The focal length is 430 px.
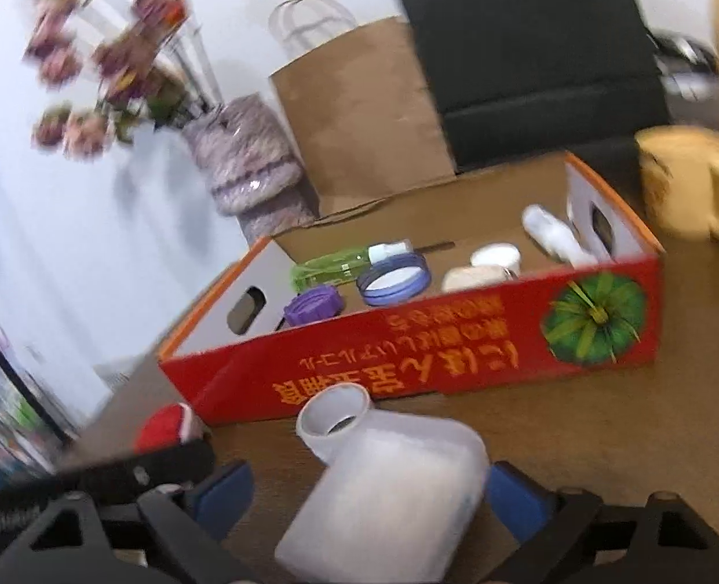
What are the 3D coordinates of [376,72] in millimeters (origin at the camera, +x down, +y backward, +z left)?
(-271, -479, -19)

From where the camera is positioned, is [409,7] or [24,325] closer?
[409,7]

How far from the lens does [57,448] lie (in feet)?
4.637

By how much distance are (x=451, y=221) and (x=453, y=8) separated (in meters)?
0.239

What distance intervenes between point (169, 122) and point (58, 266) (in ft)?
2.345

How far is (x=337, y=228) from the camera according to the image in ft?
1.498

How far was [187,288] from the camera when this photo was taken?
86.0 cm

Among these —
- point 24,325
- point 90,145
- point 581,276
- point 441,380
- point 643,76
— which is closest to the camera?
point 581,276

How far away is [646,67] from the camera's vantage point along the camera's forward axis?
33.0 centimetres

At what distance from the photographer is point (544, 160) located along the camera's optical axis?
368 millimetres

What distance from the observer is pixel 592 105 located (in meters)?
0.376

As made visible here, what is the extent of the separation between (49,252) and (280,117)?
0.804 m

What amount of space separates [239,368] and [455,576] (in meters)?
0.182

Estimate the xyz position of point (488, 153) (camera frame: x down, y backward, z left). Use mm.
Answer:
(-157, -446, -139)

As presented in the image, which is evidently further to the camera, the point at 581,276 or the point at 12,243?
the point at 12,243

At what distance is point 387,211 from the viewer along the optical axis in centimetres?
43.5

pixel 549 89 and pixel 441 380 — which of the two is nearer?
pixel 441 380

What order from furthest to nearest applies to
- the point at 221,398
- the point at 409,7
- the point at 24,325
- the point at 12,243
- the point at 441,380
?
1. the point at 24,325
2. the point at 12,243
3. the point at 409,7
4. the point at 221,398
5. the point at 441,380

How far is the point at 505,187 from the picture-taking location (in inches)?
15.39

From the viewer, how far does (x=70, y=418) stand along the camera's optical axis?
1464 mm

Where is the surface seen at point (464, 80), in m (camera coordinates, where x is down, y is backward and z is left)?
(-0.232, -0.417, -0.109)

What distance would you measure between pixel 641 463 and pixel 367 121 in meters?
0.474

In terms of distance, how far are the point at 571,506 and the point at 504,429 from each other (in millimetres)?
139
